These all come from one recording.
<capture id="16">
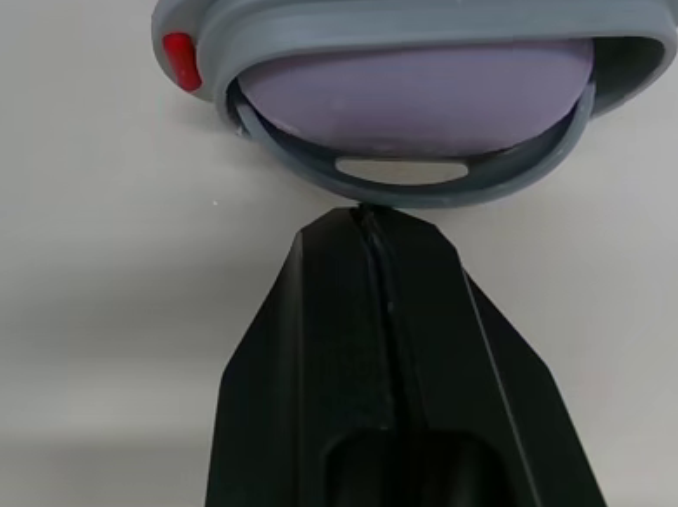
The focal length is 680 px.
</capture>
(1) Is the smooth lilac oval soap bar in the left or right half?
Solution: right
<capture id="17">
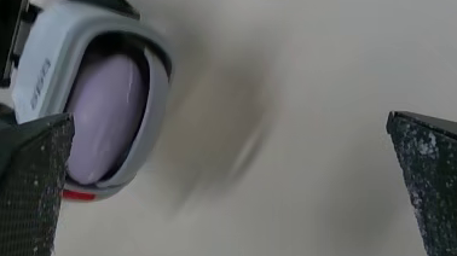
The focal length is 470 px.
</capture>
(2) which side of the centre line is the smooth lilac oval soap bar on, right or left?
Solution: left
